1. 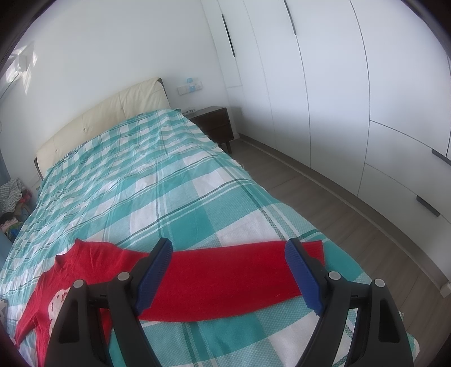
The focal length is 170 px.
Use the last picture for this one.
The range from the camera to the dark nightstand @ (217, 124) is 147.9 centimeters.
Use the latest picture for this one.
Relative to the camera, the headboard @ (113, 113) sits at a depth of 118.5 centimeters.
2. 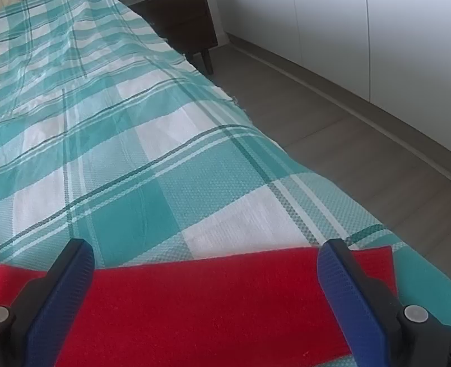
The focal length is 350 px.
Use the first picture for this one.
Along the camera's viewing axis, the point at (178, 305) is 19.3 centimeters out.
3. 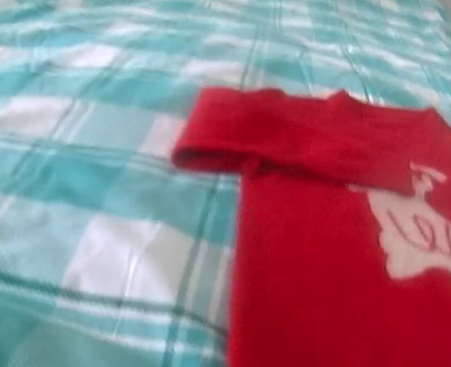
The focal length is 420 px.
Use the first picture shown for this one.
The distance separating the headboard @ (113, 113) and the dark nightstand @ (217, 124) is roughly 98.6 centimeters.
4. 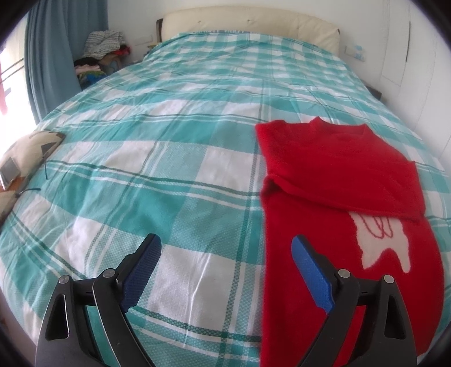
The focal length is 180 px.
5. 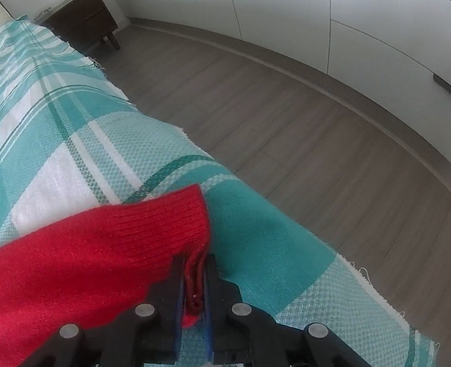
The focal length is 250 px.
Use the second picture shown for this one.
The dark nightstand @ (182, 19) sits 141.7 centimeters from the camera.
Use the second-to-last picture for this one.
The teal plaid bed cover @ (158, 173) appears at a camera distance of 25.0 centimeters.
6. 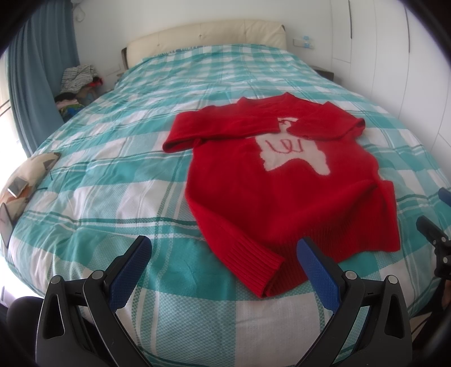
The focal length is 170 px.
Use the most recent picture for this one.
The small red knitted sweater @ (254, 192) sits 22.1 centimeters from the camera.
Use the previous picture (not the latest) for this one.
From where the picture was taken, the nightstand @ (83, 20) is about 98.0 centimeters away.
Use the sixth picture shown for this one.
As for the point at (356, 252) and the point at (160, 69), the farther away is the point at (160, 69).
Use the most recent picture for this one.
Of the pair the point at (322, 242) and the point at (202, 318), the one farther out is the point at (322, 242).
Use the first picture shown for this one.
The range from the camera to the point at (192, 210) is 32.4 centimeters.
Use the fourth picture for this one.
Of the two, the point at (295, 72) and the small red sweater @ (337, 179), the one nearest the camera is the small red sweater @ (337, 179).
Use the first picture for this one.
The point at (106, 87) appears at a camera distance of 115.2 centimeters.
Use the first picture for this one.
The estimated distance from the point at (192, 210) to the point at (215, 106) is 152.8 centimeters.
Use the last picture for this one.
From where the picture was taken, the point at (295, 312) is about 11.5 centimeters away.
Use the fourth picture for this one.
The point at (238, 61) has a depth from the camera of 86.7 centimeters.
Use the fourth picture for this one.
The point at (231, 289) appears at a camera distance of 14.5 centimeters.
